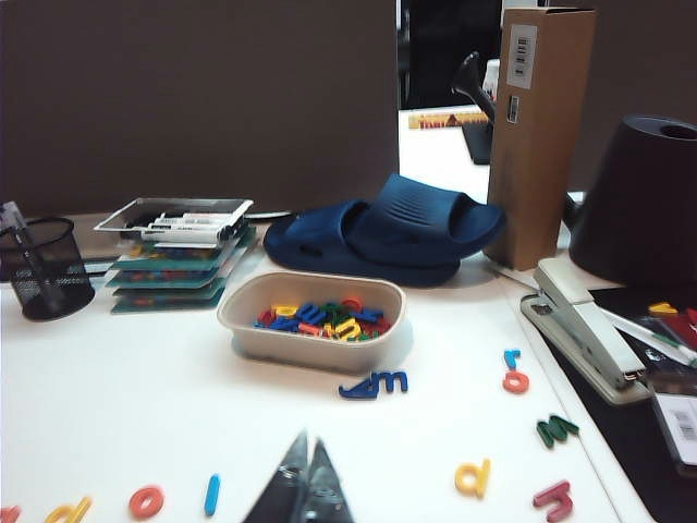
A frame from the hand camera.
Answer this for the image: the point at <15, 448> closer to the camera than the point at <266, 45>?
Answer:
yes
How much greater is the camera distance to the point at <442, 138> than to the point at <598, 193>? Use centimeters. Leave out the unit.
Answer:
55.3
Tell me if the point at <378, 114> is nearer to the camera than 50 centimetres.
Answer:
no
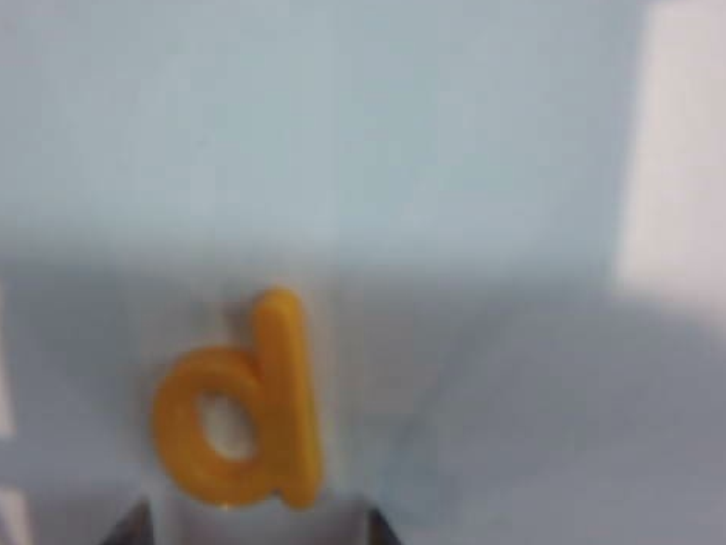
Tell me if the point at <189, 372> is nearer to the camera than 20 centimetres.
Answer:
yes
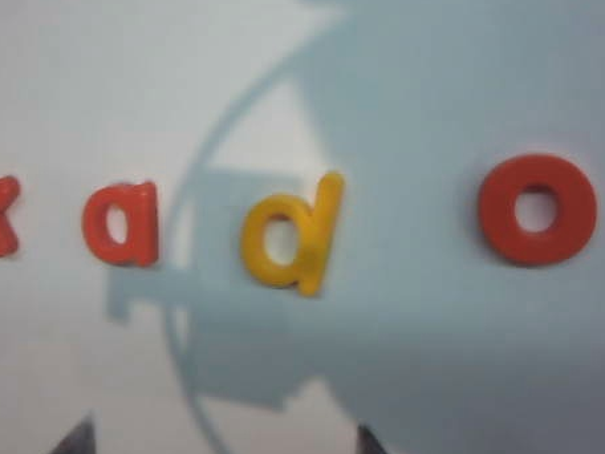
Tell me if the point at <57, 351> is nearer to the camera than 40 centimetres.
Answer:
yes
